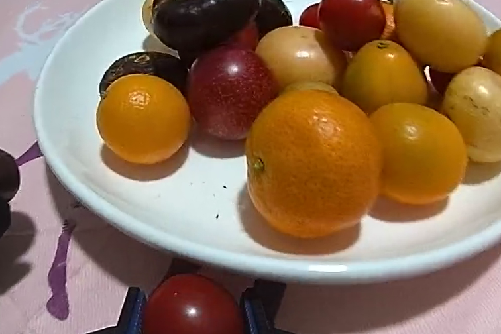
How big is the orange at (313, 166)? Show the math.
Physical size ~ 4.4 cm
Opposite edges: (309, 90), (318, 236)
Apparent size = sqrt((318 - 309)**2 + (236 - 90)**2) = 146 px
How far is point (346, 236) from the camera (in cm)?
13.2
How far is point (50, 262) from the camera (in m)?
0.157
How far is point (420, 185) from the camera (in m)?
0.124
